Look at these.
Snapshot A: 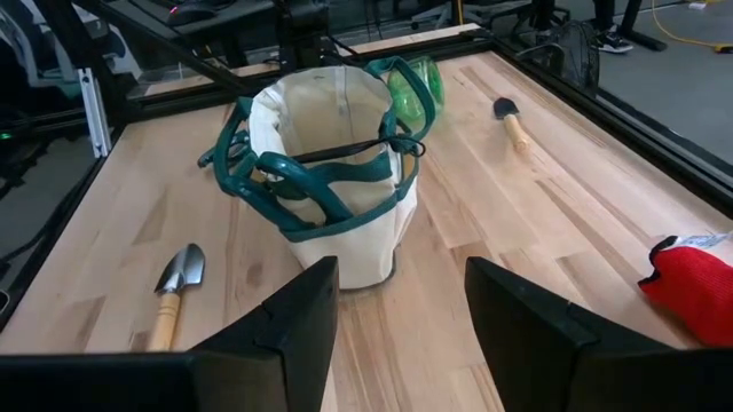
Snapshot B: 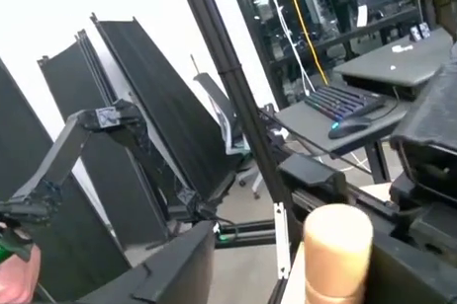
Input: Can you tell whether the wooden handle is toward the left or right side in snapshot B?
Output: right
